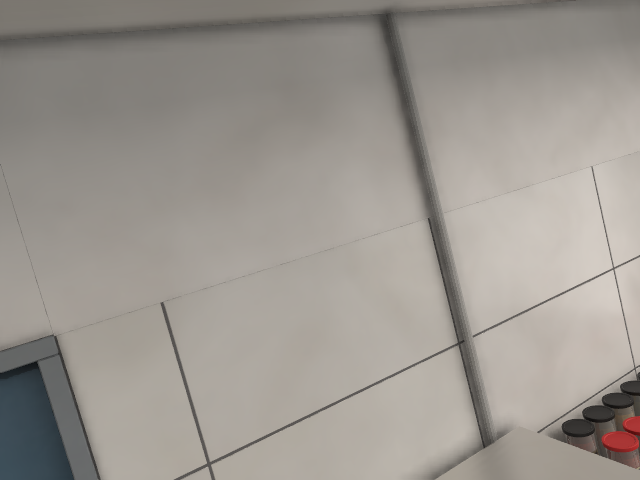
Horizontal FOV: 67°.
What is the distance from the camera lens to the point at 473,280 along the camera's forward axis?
3.740 feet

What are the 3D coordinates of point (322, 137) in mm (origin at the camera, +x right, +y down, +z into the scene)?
(5, -207, 981)

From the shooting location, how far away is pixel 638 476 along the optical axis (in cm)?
88.4

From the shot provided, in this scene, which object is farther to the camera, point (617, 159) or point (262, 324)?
point (617, 159)

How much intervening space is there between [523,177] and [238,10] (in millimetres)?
799

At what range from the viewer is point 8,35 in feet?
2.405

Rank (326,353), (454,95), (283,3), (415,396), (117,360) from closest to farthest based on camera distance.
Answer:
(117,360) → (283,3) → (326,353) → (415,396) → (454,95)

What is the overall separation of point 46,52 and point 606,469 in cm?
123.1

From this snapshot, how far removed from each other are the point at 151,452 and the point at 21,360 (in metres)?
0.254

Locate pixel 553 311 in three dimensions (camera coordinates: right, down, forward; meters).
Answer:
(0.604, 0.185, 1.257)

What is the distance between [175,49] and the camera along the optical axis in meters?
0.858

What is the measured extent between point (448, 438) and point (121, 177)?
87.1 cm

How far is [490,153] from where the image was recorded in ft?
3.888

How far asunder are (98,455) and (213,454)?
0.613 ft

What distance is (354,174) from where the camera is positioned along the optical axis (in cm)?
101.0

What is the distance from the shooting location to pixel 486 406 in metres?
1.107

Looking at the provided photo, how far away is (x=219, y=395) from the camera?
86.3 cm

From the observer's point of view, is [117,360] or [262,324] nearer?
[117,360]

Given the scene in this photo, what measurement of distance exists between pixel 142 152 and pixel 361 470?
2.439ft

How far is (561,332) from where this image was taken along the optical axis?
126.7 centimetres

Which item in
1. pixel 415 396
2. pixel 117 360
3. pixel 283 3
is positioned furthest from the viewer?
pixel 415 396

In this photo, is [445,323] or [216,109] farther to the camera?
[445,323]

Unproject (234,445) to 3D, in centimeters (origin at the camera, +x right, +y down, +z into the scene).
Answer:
(-15.3, 36.8, 87.1)
